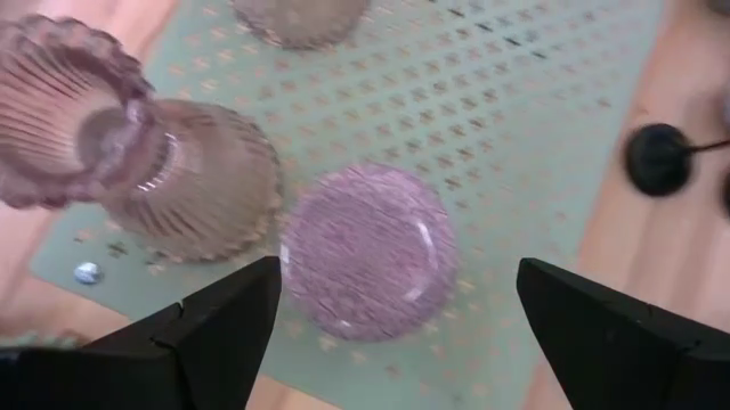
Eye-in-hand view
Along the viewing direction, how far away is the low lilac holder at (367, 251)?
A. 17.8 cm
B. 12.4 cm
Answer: B.
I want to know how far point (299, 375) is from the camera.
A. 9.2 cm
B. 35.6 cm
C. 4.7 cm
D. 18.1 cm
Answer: D.
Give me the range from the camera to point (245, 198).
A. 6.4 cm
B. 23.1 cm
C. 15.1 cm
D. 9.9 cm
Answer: C.
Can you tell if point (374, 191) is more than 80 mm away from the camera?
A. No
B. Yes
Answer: B.
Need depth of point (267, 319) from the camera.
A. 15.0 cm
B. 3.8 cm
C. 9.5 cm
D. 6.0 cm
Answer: C.
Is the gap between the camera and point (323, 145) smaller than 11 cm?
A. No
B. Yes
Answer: A.
